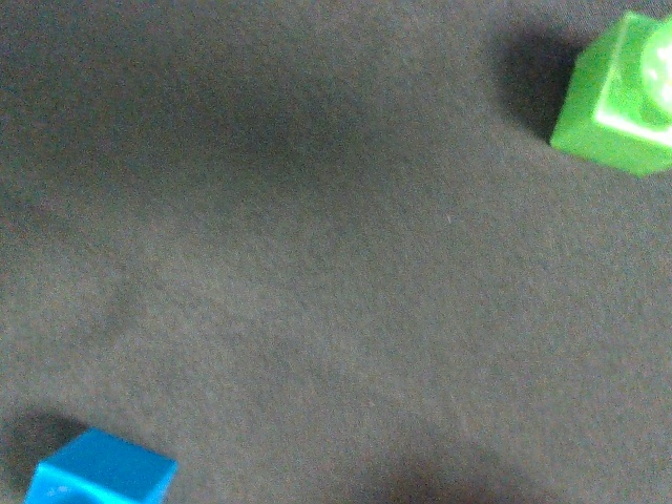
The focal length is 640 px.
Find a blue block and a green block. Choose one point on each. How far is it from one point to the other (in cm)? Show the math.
Blue block: at (97, 469), depth: about 18.6 cm
Green block: at (614, 123), depth: about 17.3 cm
Gap in the image plane: about 17.4 cm
Depth gap = 18.6 - 17.3 = 1.3 cm
Total distance = sqrt(gap in the image plane^2 + depth gap^2) = sqrt(17.4^2 + 1.3^2) = 17.4 cm
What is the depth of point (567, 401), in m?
0.21
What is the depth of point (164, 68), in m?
0.21
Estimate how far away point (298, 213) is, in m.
0.21
